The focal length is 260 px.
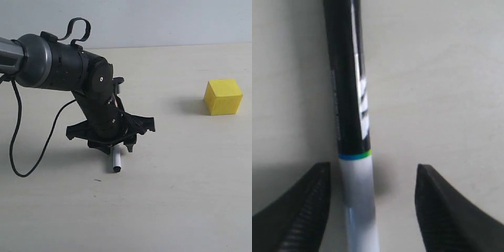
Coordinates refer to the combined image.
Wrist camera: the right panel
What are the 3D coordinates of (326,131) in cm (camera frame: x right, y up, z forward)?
(-2.3, -0.2, 11.6)

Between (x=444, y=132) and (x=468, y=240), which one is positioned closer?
(x=468, y=240)

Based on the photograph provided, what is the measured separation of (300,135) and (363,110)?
0.031m

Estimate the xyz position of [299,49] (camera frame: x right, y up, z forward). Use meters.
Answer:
(-0.033, 0.032, 0.106)

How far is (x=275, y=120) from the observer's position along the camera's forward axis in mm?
111

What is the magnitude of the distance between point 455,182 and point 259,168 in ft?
0.310

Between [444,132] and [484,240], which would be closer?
[484,240]

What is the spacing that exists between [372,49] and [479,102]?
5.9 centimetres

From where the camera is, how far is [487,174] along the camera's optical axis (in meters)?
0.138

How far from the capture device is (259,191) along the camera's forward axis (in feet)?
0.382

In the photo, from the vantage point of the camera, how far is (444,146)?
129mm

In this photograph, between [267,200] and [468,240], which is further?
[267,200]

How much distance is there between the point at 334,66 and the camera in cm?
10.1

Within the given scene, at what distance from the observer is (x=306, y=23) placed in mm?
104

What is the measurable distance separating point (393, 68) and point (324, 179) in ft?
0.184

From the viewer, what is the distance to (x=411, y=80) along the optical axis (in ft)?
0.388

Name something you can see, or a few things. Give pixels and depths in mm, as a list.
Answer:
- marker (355, 158): 108 mm

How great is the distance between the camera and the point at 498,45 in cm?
12.3
